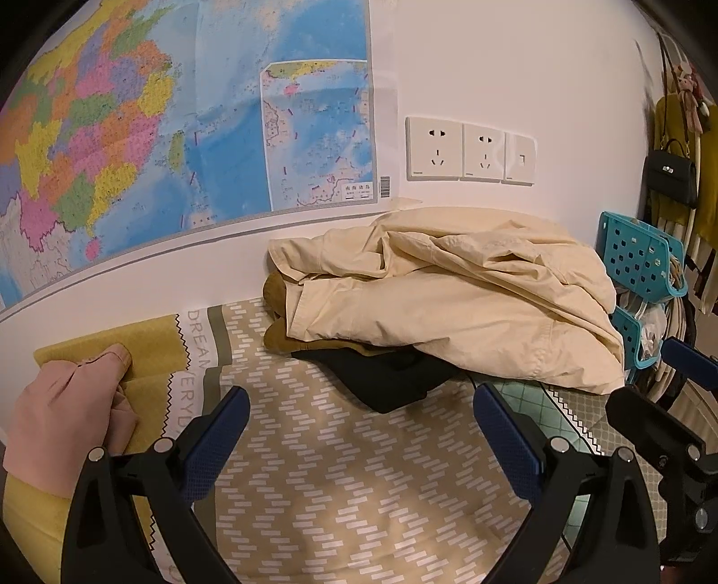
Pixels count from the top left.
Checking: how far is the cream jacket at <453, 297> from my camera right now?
268 millimeters from the camera.
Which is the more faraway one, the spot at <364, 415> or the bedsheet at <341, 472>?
The spot at <364, 415> is the farther one.
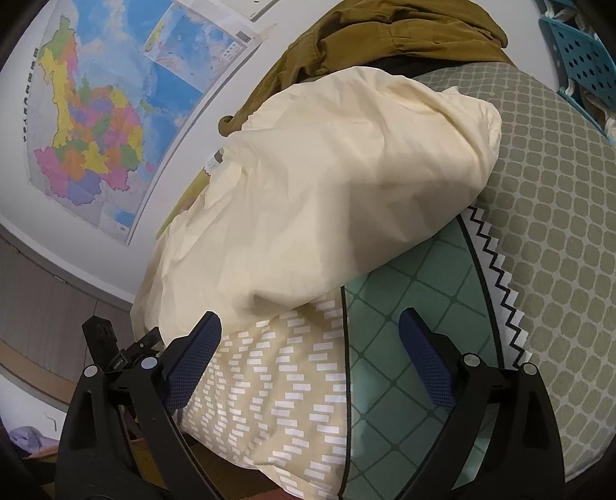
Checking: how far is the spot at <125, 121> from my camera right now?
354 millimeters from the camera.
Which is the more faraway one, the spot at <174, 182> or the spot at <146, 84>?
The spot at <174, 182> is the farther one.
